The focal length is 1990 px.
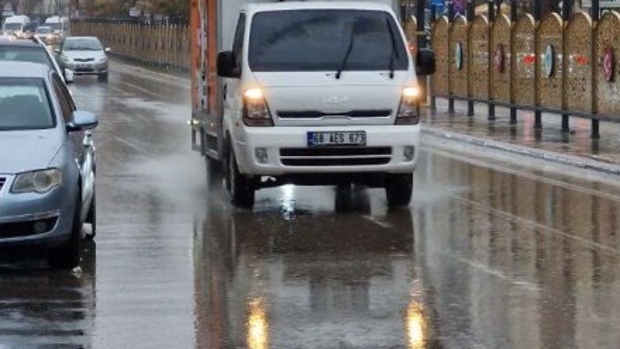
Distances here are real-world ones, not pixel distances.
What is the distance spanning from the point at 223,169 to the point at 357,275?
7916 millimetres

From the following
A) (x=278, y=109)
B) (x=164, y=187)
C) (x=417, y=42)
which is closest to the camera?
(x=278, y=109)

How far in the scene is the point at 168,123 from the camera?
36211mm

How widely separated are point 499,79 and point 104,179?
44.4 ft

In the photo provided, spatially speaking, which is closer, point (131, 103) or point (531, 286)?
point (531, 286)

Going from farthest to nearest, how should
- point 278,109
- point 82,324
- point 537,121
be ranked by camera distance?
point 537,121 > point 278,109 > point 82,324

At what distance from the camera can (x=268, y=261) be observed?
14.7 meters

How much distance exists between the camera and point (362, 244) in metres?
15.8

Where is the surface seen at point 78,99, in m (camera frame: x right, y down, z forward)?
(-5.57, -1.81, 47.70)

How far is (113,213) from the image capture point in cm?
1865

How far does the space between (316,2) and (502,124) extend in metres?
15.4

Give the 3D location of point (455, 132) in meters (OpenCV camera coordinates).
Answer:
(2.35, -0.67, 31.94)

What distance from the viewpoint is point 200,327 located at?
11.4m

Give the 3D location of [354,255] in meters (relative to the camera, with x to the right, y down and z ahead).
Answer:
(0.33, 0.61, 15.00)

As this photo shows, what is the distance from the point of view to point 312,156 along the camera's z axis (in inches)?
720

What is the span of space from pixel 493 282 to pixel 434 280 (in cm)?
40

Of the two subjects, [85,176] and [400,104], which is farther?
[400,104]

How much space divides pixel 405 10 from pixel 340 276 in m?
28.3

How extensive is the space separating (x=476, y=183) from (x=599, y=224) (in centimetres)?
482

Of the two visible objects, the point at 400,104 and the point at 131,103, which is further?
the point at 131,103

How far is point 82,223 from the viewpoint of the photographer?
14.9m

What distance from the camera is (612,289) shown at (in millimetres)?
12913

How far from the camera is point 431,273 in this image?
1377 cm
